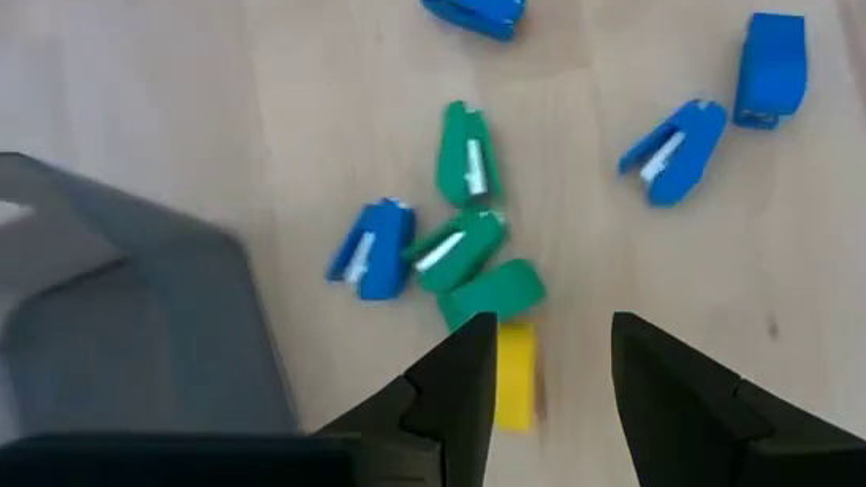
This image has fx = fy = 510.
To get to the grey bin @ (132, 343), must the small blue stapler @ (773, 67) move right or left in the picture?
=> Left.
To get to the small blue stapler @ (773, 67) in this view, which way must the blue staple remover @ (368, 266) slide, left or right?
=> Right.
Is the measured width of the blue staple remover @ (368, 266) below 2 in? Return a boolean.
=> True
